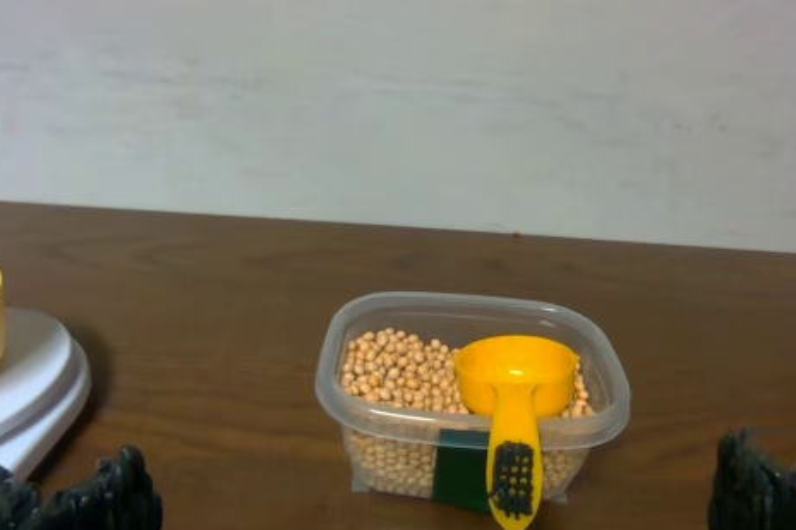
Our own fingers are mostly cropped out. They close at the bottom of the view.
Is 30 in more than the distance from the fingertips to the white scale at (6,422)? Return a boolean.

True

What's the lateral misalignment of the yellow scoop at (501,357) relative to the jaws, in inches?

1.8 right

